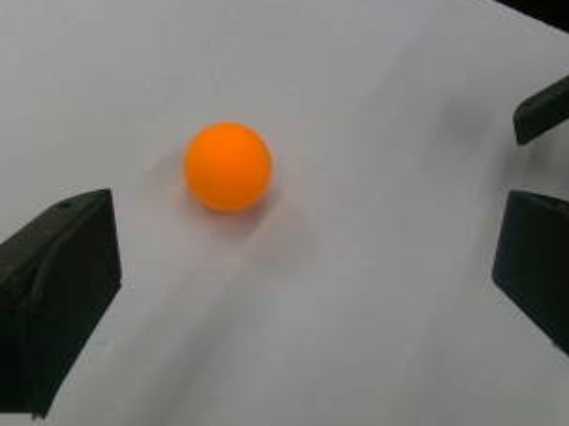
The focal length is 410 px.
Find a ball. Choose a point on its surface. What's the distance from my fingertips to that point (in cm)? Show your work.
Where the fingertips would meet: at (299, 208), depth: about 11.2 cm
Ball: at (228, 166), depth: about 17.2 cm
Forward = object depth - fingertip depth = 17.2 - 11.2 = 6.0 cm
Right of the fingertips: about -2.5 cm
Down from the fingertips: about -1.7 cm
Total distance = sqrt(forward^2 + right^2 + down^2) = sqrt(6.0^2 + (-2.5)^2 + (-1.7)^2) = 6.7 cm
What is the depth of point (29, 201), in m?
0.18
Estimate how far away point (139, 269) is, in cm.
17.5
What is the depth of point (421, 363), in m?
0.17
